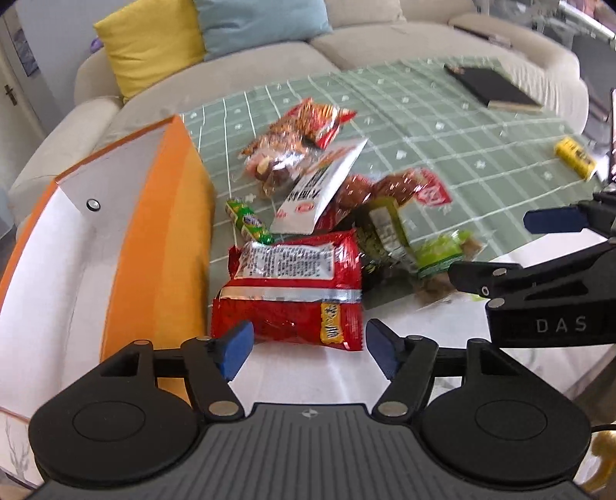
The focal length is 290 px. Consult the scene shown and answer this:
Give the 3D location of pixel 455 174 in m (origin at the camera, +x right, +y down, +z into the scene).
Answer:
(0.172, -0.097, 0.298)

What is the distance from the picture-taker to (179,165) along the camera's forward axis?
0.24 metres

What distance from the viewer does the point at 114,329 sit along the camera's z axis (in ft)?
0.39

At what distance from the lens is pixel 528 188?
269mm

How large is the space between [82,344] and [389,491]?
349mm

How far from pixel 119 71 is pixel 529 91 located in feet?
4.56

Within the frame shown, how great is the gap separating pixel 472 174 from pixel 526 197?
0.07 m

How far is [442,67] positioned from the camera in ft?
1.67

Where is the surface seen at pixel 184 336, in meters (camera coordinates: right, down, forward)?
(-0.092, 0.059, 0.192)

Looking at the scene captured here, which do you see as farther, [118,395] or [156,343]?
[156,343]

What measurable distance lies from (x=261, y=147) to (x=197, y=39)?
86.0 centimetres

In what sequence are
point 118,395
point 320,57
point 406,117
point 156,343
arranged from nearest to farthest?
point 118,395, point 156,343, point 406,117, point 320,57

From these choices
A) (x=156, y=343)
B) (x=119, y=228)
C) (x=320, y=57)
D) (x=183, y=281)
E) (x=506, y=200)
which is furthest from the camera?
(x=320, y=57)

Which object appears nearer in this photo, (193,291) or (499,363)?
(499,363)

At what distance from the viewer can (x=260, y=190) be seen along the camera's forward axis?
12.91 inches

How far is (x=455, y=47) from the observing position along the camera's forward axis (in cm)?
58.9

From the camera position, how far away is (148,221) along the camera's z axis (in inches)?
6.87

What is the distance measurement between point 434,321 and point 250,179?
0.27 meters

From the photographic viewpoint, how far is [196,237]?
0.838 feet

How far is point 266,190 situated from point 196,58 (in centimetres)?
88.5

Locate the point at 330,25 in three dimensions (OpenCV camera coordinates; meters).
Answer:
(0.079, -0.835, 0.785)

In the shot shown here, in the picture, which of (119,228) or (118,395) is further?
(119,228)

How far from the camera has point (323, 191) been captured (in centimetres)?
25.4
